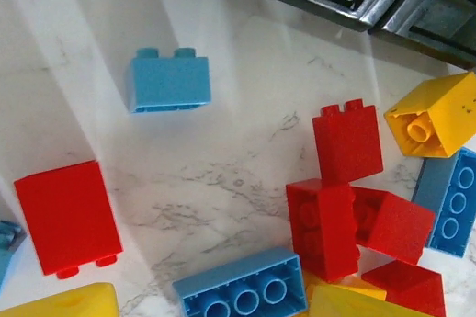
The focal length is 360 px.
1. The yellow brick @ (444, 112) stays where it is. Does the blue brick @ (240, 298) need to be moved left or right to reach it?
right
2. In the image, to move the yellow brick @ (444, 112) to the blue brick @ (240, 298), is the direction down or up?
down
